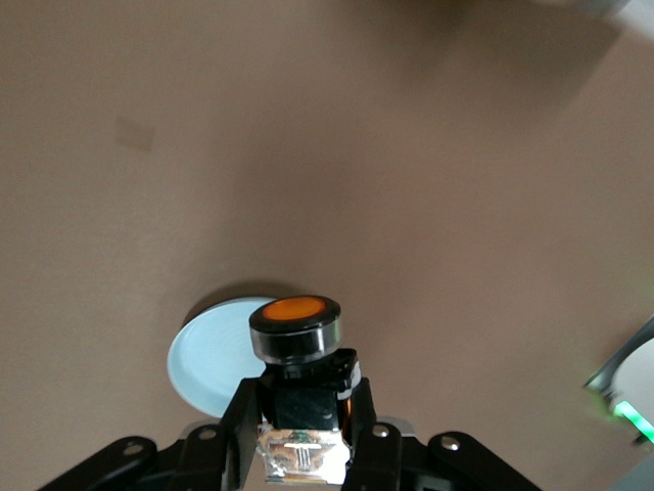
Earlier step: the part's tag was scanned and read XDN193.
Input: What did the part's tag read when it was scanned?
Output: The tag read XDN193.
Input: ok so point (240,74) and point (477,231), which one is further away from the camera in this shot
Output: point (477,231)
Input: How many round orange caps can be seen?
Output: Just one.
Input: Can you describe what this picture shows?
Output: A black gripper holds a switch-like part with an orange top and a clear base above a plain brownish surface, with a pale blue disc behind it and a green-lit object off to the side.
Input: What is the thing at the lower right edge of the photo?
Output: It is a partly visible pale, rounded object with a dark rim and a bright green glowing strip.
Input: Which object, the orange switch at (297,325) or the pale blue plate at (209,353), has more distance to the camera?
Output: pale blue plate
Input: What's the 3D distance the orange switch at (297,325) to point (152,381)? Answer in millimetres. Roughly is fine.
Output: 398
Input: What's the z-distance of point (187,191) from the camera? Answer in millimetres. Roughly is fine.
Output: 359
